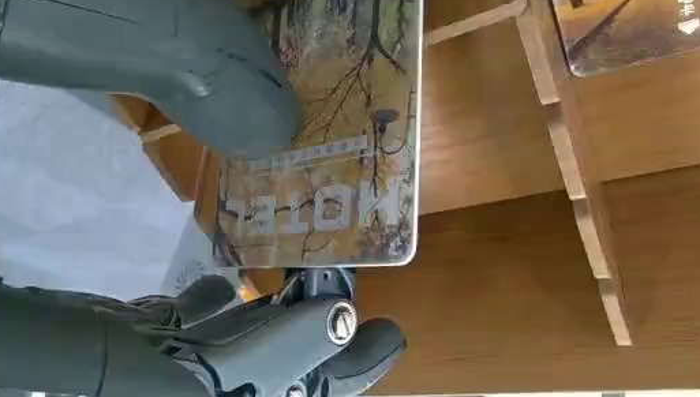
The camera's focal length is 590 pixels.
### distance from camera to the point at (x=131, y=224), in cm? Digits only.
218.3

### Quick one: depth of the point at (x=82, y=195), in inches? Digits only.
79.2

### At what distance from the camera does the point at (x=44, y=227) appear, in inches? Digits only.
88.4

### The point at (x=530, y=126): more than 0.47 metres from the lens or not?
No.

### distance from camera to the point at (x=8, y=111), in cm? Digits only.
160.5

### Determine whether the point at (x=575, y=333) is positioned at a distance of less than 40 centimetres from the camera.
Yes.

